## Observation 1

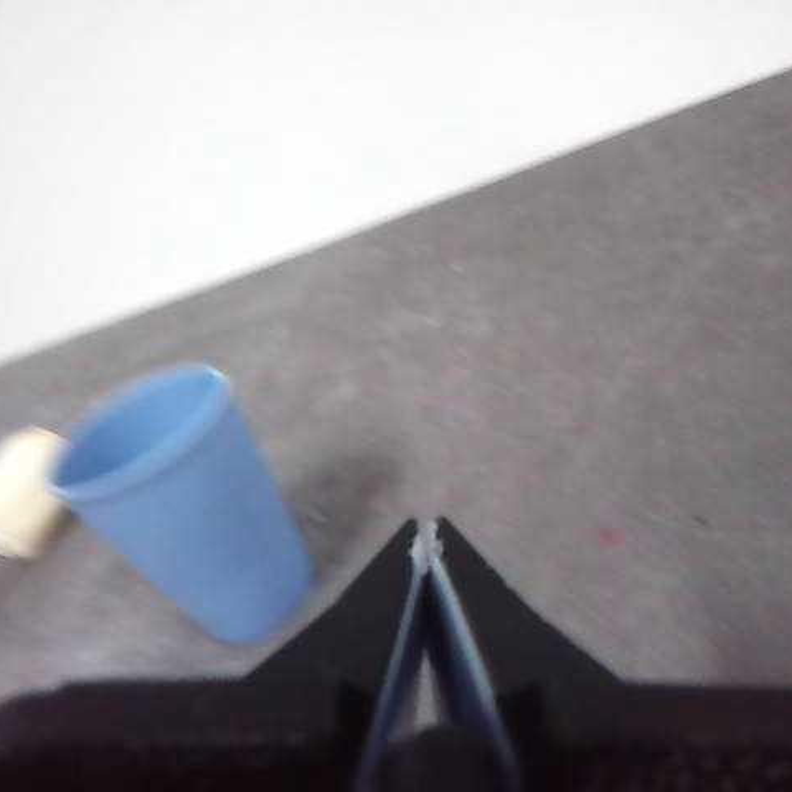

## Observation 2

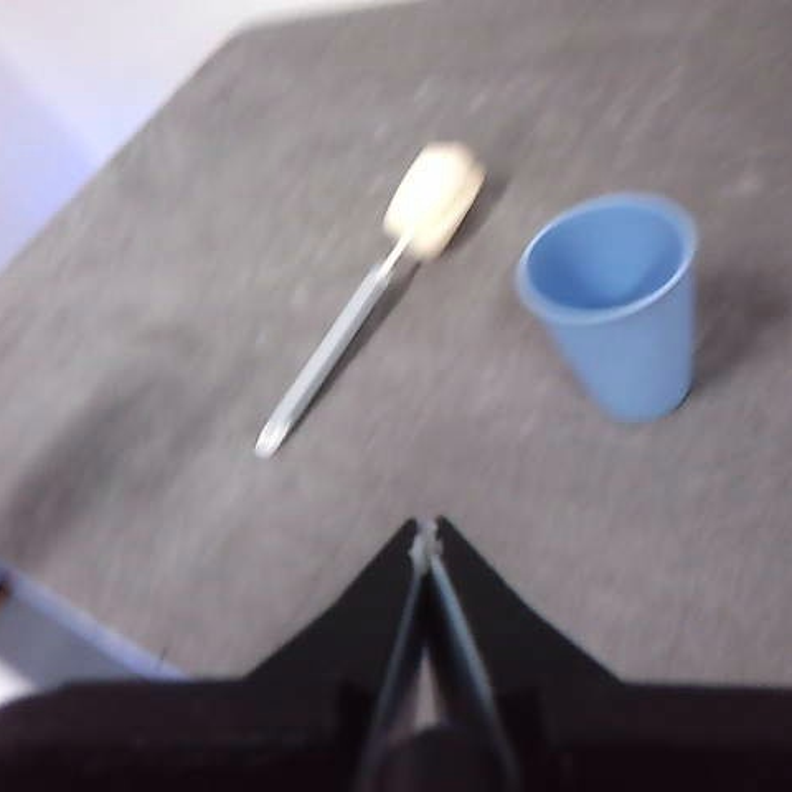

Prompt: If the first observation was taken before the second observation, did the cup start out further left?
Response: Yes

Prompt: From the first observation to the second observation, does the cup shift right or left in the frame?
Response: Right

